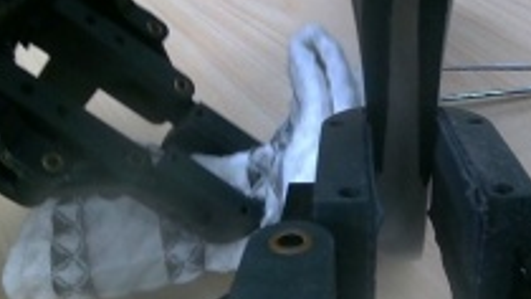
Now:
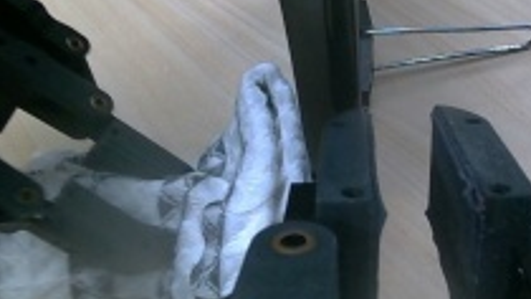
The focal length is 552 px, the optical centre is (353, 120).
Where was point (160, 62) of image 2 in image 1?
[209, 91]
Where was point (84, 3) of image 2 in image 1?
hidden
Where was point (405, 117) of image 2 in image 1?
hidden
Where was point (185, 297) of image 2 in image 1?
out of view
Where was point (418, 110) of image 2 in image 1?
hidden
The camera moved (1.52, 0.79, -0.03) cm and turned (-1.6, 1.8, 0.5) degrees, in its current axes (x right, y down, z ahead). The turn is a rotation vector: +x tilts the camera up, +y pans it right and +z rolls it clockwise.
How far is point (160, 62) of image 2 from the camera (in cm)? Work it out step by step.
Match in image 1: (209, 91)
Lens distortion: small
With the camera's turn undone = (209, 91) rotated by (1.6, -1.8, -0.5) degrees = (190, 77)
Disparity in x = 190 − 160 = 30 px
Pixels from centre = 190 − 353 = -163 px
Depth = (focal length × move right − pixels from centre × move ahead) ÷ disparity = (552 × 1.52 − (-163) × (-0.03)) ÷ 30 = (839.04 − 4.89) ÷ 30 = 834.15 ÷ 30 = 27.8 cm
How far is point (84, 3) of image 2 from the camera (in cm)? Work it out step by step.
Match in image 1: hidden, so can't triangulate
Depth ≈ 32.0 cm
